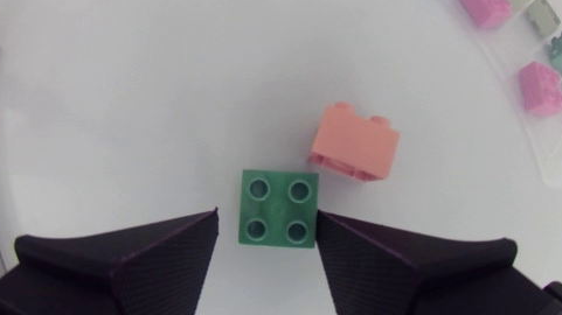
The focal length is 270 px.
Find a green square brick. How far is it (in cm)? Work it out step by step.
Pixel: (278, 194)
Edges: (241, 207), (317, 211)
Apparent size = sqrt((317 - 241)^2 + (211 - 207)^2) = 76 px
True size ≈ 3.0 cm
Distance = focal length * true size / apparent size = 270 * 3.0 / 76 = 10.7 cm
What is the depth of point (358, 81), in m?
0.13
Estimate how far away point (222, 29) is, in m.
0.14
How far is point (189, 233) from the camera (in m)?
0.08
